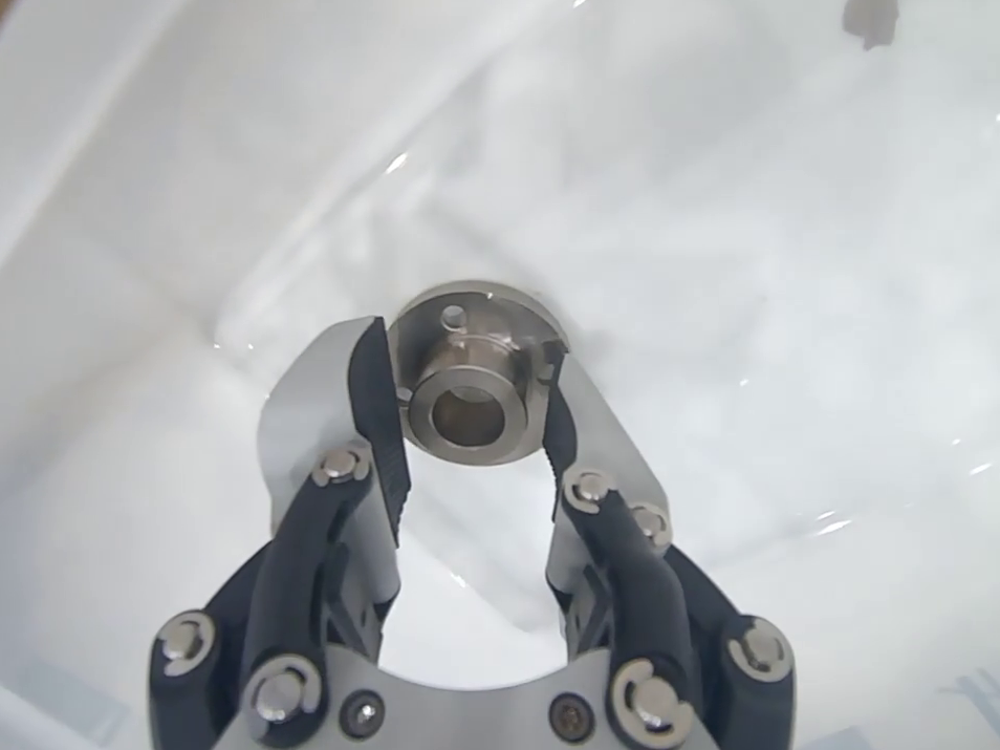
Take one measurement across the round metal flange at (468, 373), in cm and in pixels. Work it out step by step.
Physical span ≈ 5.1 cm
Endpoints: (446, 460), (492, 283)
Span in the image = √((492 - 446)² + (460 - 283)²) = 183 px
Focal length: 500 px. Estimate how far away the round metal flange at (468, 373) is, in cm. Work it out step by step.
Distance from the camera = focal length × physical span / span in the image = 500 × 5.1 / 183 = 13.9 cm
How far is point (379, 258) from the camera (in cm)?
13.7
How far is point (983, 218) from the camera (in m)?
0.113
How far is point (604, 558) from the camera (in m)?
0.079
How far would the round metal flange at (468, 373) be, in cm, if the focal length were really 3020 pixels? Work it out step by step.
Distance from the camera = focal length × physical span / span in the image = 3020 × 5.1 / 183 = 84.2 cm
